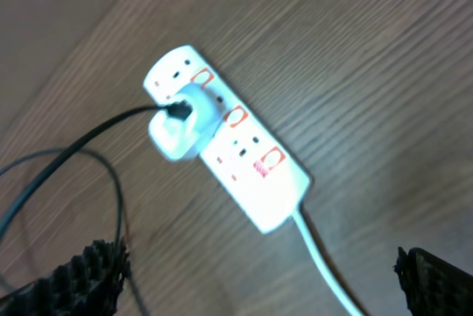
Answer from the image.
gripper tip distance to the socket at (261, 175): 172 millimetres.
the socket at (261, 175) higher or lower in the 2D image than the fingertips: Higher.
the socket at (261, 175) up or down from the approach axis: Down.
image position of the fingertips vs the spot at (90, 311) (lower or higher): Higher.
